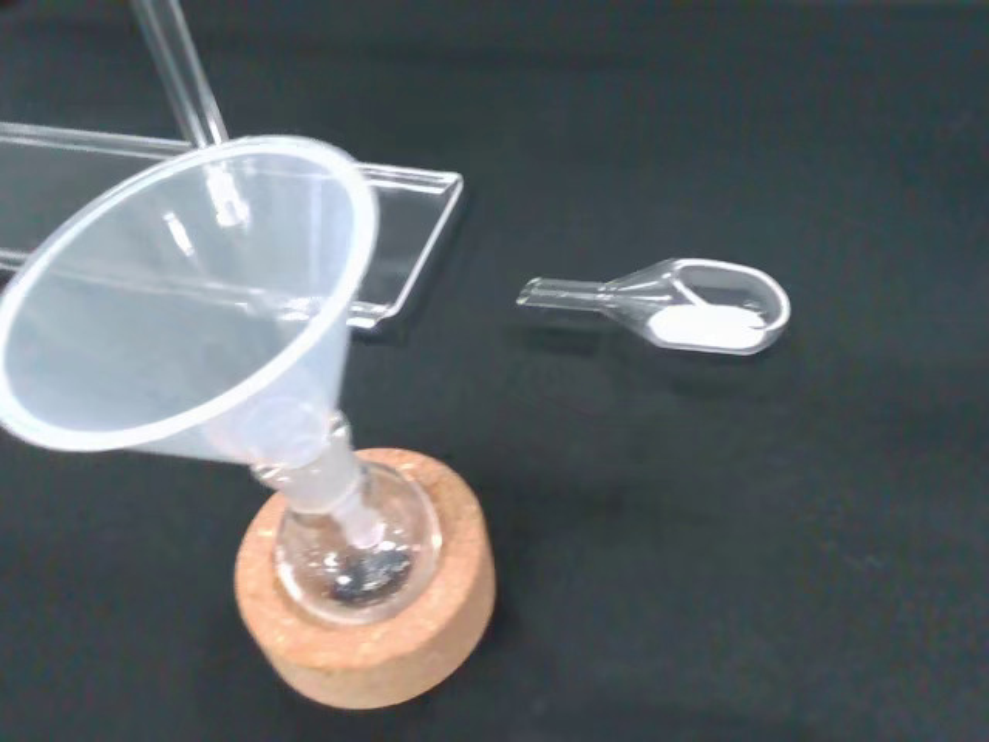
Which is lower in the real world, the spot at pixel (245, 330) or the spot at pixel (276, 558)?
The spot at pixel (276, 558)
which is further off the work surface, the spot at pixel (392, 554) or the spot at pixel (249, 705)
The spot at pixel (392, 554)
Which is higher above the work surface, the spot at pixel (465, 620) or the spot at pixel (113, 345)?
The spot at pixel (113, 345)
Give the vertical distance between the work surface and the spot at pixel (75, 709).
About 0.0 cm
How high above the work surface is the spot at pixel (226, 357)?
About 11.2 cm
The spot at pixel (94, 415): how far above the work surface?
About 13.1 cm
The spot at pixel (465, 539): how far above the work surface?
About 3.0 cm
